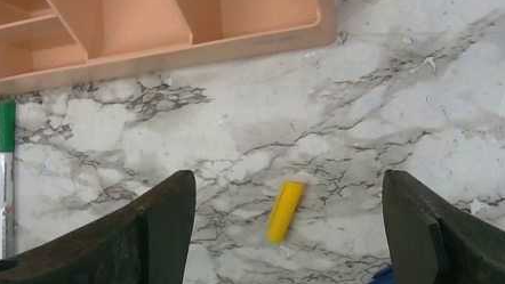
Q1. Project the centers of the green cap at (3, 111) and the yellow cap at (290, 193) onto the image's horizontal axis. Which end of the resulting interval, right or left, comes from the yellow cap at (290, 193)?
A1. right

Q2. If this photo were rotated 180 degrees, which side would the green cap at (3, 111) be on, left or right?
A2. right

